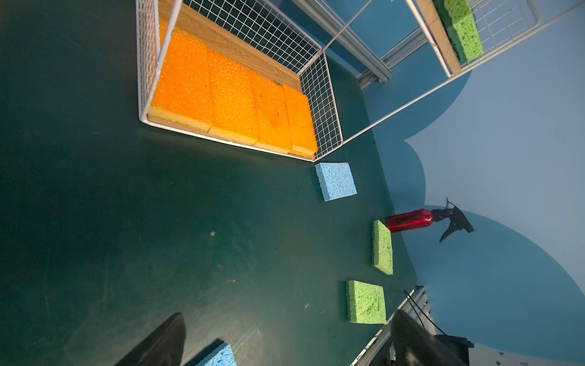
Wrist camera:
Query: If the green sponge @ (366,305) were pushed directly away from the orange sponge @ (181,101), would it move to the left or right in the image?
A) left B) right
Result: B) right
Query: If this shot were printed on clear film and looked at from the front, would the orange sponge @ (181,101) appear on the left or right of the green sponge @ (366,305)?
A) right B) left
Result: B) left
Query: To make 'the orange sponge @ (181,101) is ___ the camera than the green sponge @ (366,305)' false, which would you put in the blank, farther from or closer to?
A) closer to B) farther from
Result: B) farther from
